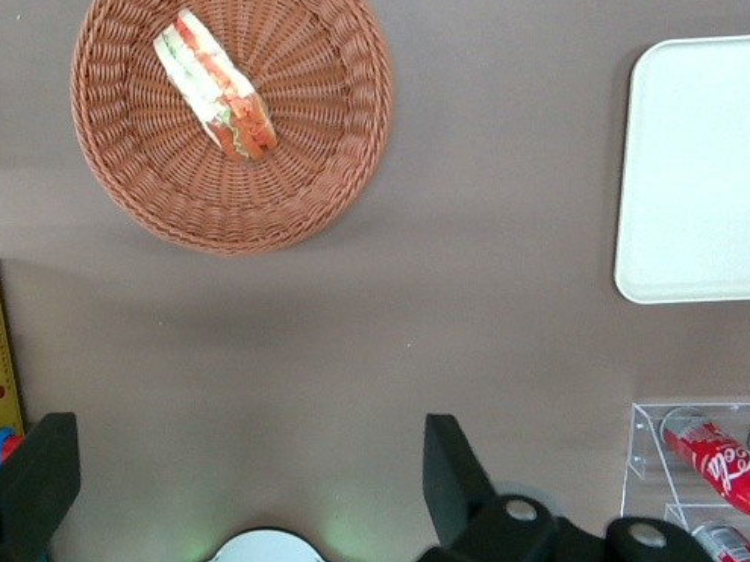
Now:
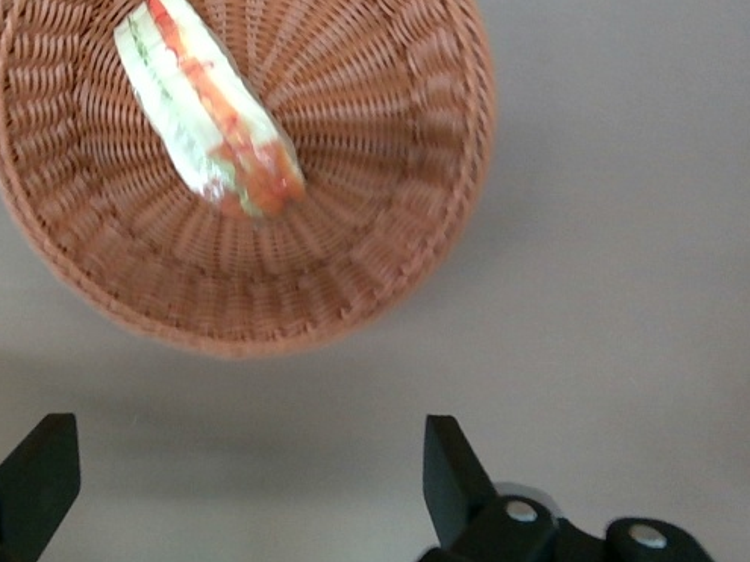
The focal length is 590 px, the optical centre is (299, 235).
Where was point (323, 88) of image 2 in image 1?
[287, 76]
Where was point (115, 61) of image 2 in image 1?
[153, 61]
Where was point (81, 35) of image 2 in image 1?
[130, 45]
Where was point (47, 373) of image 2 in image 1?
[98, 287]
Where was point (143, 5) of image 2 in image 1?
[171, 25]
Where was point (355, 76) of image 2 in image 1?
[307, 68]
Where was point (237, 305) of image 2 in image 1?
[233, 223]
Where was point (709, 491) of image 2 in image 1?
[578, 367]
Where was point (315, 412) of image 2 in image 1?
[290, 312]
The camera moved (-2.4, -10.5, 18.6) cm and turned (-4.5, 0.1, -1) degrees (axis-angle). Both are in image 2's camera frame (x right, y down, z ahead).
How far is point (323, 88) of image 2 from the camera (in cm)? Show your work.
Match in image 1: (287, 76)
Lens distortion: small
Without the rotation = (287, 76) rotated by (4.5, -0.1, 1) degrees = (289, 25)
Disparity in y = 25 - 88 = -63 px
Pixels from centre = 25 - 235 = -210 px
Depth = (focal length * move down - pixels from centre * move ahead) / disparity = (590 * (-10.5) - (-210) * 18.6) / (-63) = (-6195 - (-3906)) / (-63) = -2289 / (-63) = 36.3 cm
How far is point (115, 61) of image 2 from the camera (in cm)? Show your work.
Match in image 1: (153, 61)
Lens distortion: small
Without the rotation = (153, 61) rotated by (4.5, -0.1, 1) degrees = (151, 7)
Disparity in y = 7 - 61 = -54 px
Pixels from centre = 7 - 235 = -228 px
Depth = (focal length * move down - pixels from centre * move ahead) / disparity = (590 * (-10.5) - (-228) * 18.6) / (-54) = (-6195 - (-4240.8)) / (-54) = -1954.2 / (-54) = 36.2 cm
